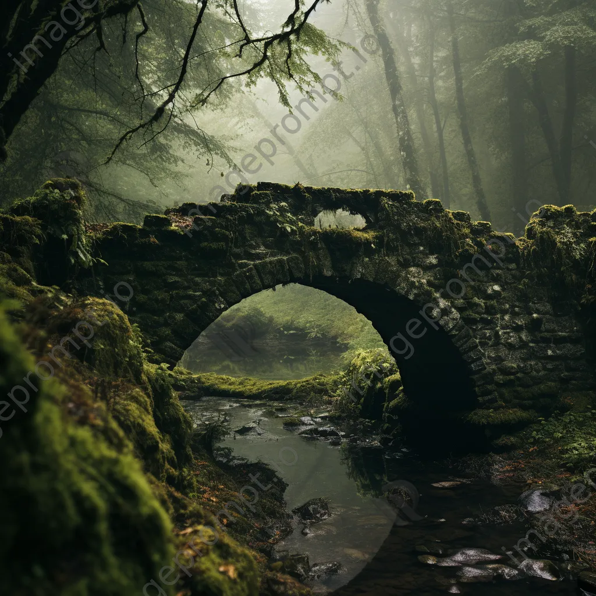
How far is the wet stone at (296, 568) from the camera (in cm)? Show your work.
Edge pixels: (282, 566), (310, 566)
Actual size: about 25.3 cm
Size in the image = 310 - 282 = 28 px
Focal length: about 450 px
Depth = focal length * actual size / size in the image = 450 * 25.3 / 28 = 406.6 cm
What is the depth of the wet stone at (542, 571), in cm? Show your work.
Edge pixels: (518, 566), (560, 575)
Actual size: about 37.9 cm
Size in the image = sqrt((560 - 518)^2 + (575 - 566)^2) = 43 px
Depth = focal length * actual size / size in the image = 450 * 37.9 / 43 = 396.6 cm
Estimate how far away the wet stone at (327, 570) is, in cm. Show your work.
Edge pixels: (308, 572), (343, 569)
Actual size: about 32.5 cm
Size in the image = sqrt((343 - 308)^2 + (572 - 569)^2) = 35 px
Depth = focal length * actual size / size in the image = 450 * 32.5 / 35 = 417.9 cm
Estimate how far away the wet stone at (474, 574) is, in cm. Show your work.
Edge pixels: (458, 574), (493, 574)
Actual size: about 31.0 cm
Size in the image = 493 - 458 = 35 px
Depth = focal length * actual size / size in the image = 450 * 31.0 / 35 = 398.6 cm
